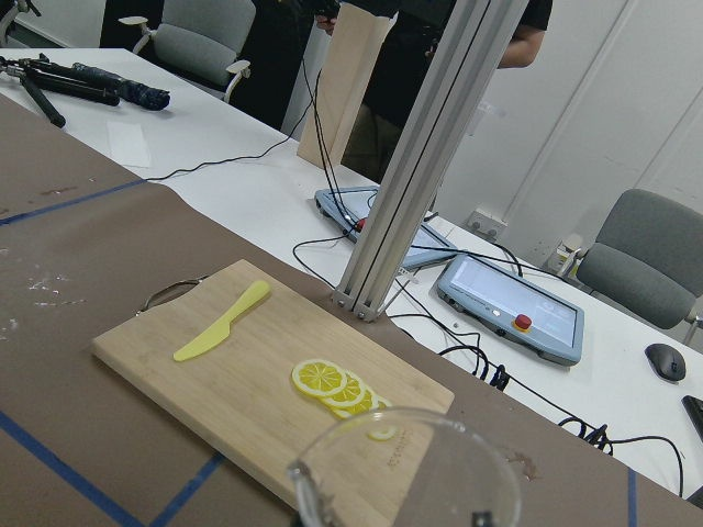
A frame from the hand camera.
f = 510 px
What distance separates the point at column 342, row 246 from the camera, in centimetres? Around 105.0 centimetres.
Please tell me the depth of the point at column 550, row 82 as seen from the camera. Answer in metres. Around 2.218 metres.
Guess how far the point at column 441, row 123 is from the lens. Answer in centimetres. Around 55.0 centimetres.
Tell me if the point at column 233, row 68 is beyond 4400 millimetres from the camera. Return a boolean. False
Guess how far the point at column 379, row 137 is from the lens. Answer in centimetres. Around 163.1 centimetres.
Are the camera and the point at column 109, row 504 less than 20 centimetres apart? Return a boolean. False
